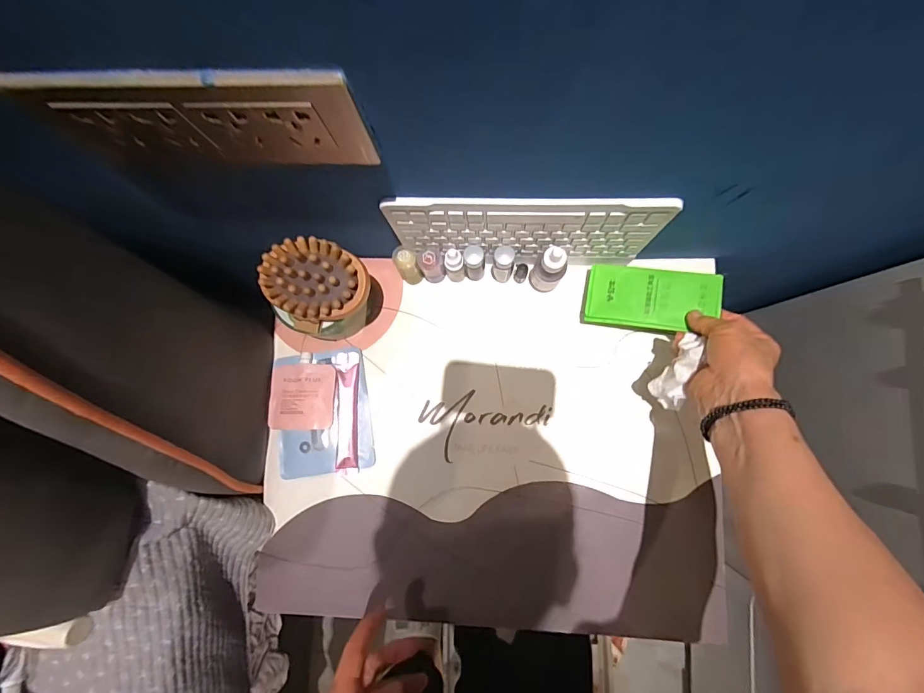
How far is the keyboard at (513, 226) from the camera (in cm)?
40.3
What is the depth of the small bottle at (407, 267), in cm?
45.7
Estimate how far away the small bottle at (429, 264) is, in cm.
44.9
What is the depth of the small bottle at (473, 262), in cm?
44.6
